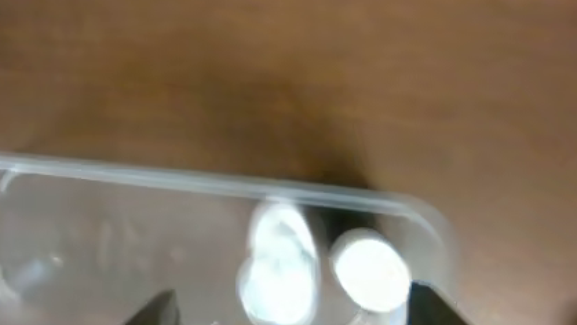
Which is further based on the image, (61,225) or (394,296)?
(61,225)

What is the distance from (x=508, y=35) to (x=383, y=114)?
10.3 cm

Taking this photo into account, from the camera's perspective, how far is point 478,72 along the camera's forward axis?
31.6cm

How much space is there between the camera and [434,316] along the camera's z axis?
0.262ft

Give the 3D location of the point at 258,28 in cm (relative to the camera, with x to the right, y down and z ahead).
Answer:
(-2.2, -9.7, 32.0)

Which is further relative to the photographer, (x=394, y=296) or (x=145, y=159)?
(x=145, y=159)

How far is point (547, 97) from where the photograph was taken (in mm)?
315

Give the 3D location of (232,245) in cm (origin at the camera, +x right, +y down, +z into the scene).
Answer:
(-4.2, 6.1, 32.9)

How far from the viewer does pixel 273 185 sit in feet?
1.07

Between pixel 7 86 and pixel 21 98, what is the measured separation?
0.01 m

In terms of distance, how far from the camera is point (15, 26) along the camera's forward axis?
0.33 m

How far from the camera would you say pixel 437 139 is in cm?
32.0

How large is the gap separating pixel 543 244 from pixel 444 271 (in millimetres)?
72

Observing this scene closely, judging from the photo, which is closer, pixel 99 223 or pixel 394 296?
pixel 394 296

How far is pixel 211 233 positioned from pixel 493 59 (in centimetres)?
23.7

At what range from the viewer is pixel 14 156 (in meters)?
0.33

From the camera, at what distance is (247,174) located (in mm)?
326

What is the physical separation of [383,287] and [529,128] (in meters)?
0.18

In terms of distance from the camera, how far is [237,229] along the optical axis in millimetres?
328

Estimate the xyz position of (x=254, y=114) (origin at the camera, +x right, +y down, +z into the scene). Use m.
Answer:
(-0.025, -0.035, 0.324)

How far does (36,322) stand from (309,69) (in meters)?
0.28
